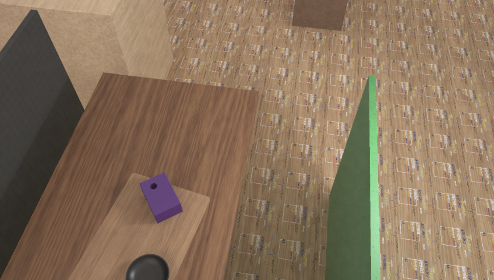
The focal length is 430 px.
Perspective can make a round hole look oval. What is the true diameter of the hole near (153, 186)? 1.9cm
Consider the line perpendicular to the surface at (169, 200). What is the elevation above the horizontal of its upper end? 90 deg
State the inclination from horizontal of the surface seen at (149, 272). 0 deg
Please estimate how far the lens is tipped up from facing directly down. 36 deg
